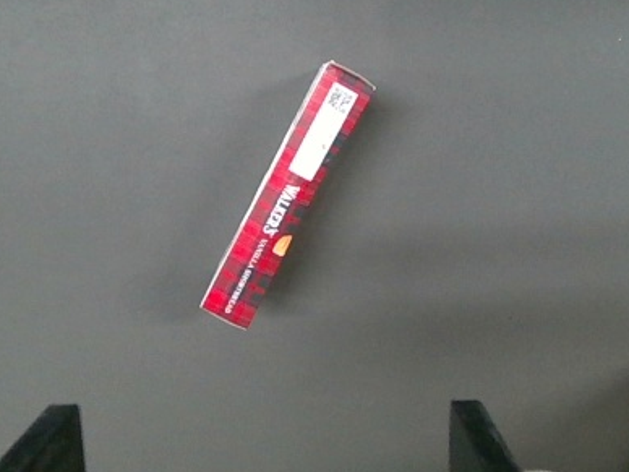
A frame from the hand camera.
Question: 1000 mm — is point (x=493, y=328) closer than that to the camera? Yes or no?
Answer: Yes

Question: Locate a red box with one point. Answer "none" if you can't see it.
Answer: (x=287, y=198)

